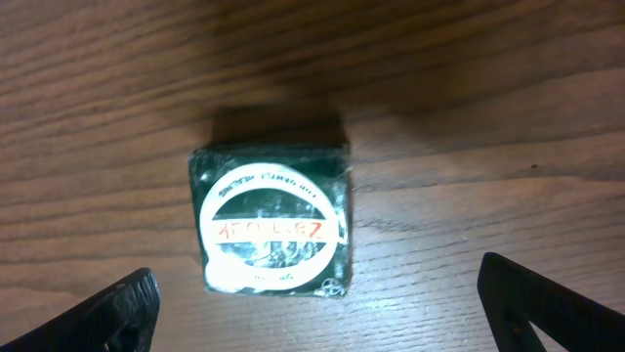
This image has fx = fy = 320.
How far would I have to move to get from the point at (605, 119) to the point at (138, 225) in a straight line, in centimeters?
approximately 21.5 centimeters

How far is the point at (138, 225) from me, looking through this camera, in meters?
approximately 0.162 meters

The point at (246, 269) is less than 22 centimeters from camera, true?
yes

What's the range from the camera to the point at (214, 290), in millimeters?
approximately 135 millimeters

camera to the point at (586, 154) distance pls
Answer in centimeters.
approximately 12.9 centimeters

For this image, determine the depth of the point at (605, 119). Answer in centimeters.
approximately 12.5 centimeters

